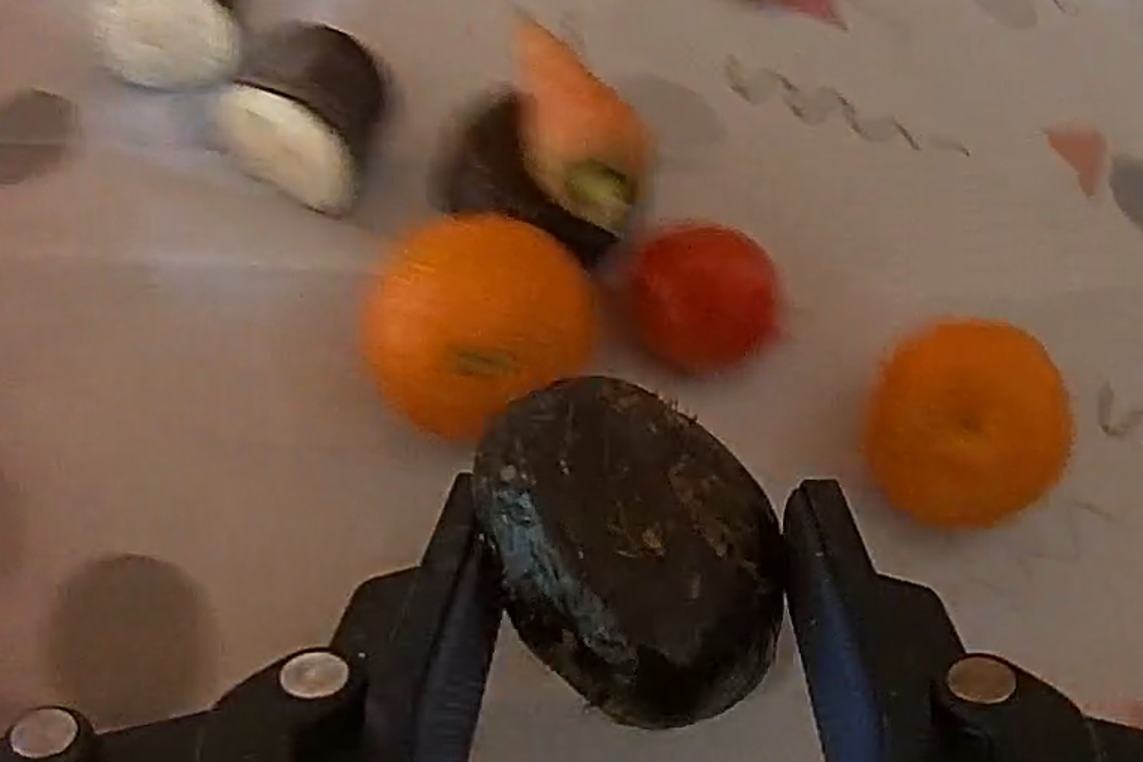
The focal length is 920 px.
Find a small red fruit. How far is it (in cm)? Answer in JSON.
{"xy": [704, 293], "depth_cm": 17.1}
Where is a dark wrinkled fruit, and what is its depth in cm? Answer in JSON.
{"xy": [637, 543], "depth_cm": 9.7}
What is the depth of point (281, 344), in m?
0.166
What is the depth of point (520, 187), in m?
0.169
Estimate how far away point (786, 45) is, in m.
0.252
